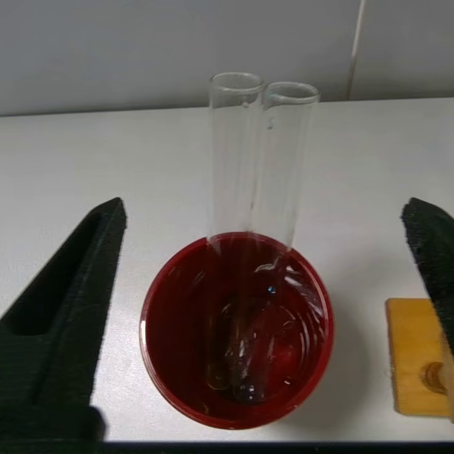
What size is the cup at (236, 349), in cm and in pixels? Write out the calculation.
True span ~ 8.1 cm
Opposite edges: (236, 232), (236, 428)
Span in the image = 428 - 232 = 196 px
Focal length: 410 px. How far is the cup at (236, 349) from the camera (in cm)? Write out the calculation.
Distance from the camera = focal length * true span / span in the image = 410 * 8.1 / 196 = 16.9 cm
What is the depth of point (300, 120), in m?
0.316
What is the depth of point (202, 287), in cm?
20.9
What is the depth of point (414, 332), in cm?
23.2
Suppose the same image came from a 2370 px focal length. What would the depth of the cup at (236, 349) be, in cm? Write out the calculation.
Distance from the camera = focal length * true span / span in the image = 2370 * 8.1 / 196 = 97.9 cm
